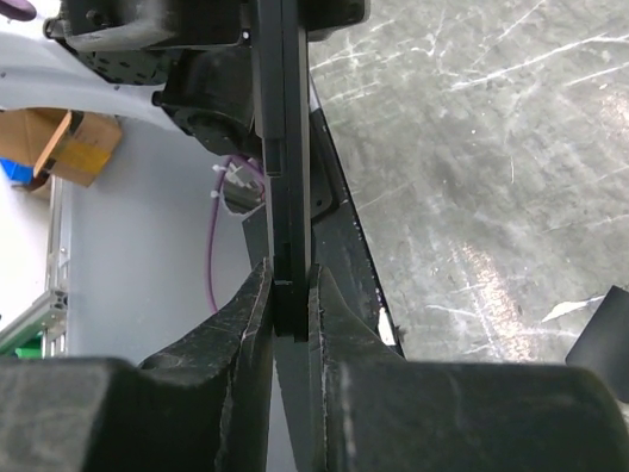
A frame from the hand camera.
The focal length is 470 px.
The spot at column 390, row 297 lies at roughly 14.7 inches from the camera.
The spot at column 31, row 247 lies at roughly 41.5 inches from the camera.
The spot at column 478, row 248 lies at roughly 13.3 inches from the camera.
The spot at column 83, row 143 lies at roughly 28.4 inches from the camera.
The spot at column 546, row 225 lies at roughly 12.3 inches from the camera.
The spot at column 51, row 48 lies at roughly 12.0 inches from the camera.
